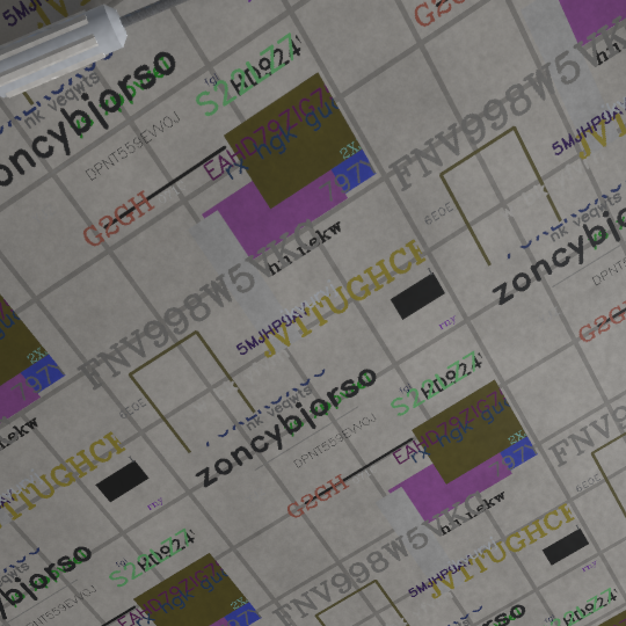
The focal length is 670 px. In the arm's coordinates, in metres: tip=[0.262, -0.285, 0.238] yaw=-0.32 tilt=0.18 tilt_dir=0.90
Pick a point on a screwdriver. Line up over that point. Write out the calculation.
Screwdriver: at (59, 48)
Where the gripper would land: (223, 242)
Gap right in the picture ~ -0.055 m
Gap up in the picture ~ 0.071 m
Picture right, in the arm's axes = (cos(yaw), sin(yaw)) = (cos(-0.32), sin(-0.32)) = (0.949, -0.315)
Picture up, in the arm's axes = (-sin(yaw), cos(yaw)) = (0.315, 0.949)
Move = gap right * picture right + gap up * picture up = -0.055 * (0.949, -0.315) + 0.071 * (0.315, 0.949) = (-0.030, 0.085) m
New position = tip + move = (0.262, -0.285) + (-0.030, 0.085) = (0.232, -0.200) m
Length of the move = sqrt((-0.030)**2 + 0.085**2) = 0.090 m
Already lined up (within 0.02 m)? 0.090 >= 0.02, so no
